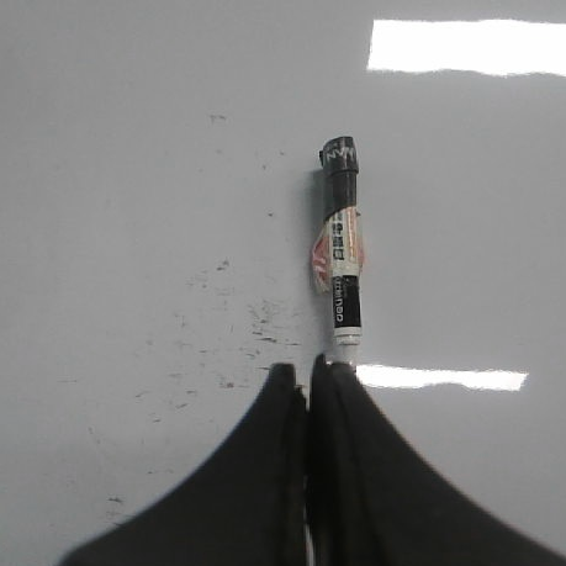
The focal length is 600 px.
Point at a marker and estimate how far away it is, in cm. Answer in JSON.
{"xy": [339, 246], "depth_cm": 32.8}
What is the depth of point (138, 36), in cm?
37.4
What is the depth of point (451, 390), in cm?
33.8
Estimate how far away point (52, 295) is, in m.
0.34
